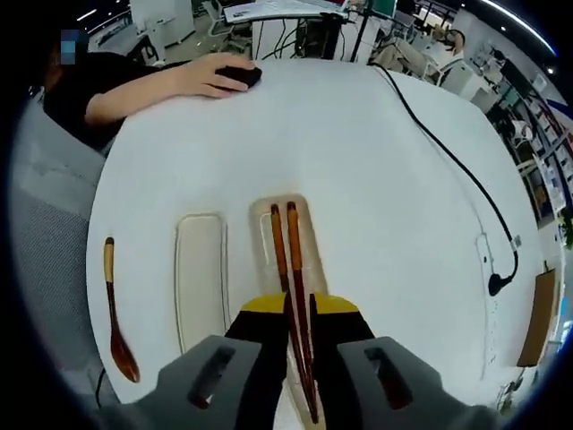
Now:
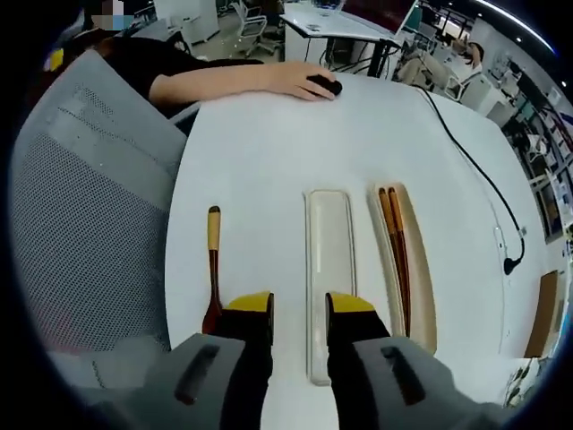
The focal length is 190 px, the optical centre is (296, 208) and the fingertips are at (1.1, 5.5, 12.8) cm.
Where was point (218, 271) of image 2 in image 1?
[114, 305]
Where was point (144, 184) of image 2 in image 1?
[75, 202]
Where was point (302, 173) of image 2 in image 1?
[195, 188]
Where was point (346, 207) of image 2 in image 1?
[220, 232]
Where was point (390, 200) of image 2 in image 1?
[287, 221]
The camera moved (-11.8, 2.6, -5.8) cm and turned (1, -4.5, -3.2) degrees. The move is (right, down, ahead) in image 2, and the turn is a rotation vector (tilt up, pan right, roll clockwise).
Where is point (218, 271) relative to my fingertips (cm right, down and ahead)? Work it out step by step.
In image 1: (114, 305)
Lens distortion: too large to triangulate
Estimated depth ≈ 19.3 cm
Right of the camera ≈ -8.8 cm
Down from the camera ≈ 7.1 cm
Offset = (right, down, depth) − fingertips = (-8.8, 7.1, 19.3) − (1.1, 5.5, 12.8) = (-9.9, 1.6, 6.5) cm
Would the fingertips close on that exact spot? no
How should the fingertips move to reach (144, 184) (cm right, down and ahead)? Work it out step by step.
In image 1: (75, 202)
Lens distortion: too large to triangulate
Estimated depth ≈ 21.0 cm
Right of the camera ≈ -22.1 cm
Down from the camera ≈ -3.5 cm
Offset = (right, down, depth) − fingertips = (-22.1, -3.5, 21.0) − (1.1, 5.5, 12.8) = (-23.2, -9.0, 8.2) cm
Would the fingertips close on that exact spot? no
